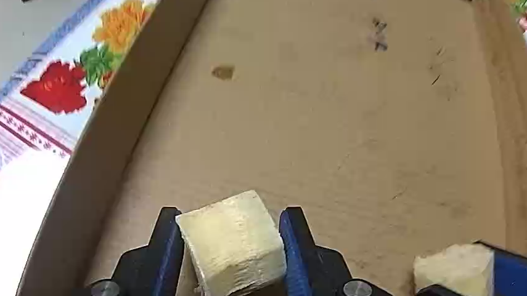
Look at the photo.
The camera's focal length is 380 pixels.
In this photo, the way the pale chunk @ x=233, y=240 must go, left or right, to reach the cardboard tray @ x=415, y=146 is right.
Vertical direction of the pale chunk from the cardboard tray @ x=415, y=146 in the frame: down
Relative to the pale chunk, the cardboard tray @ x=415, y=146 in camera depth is farther.
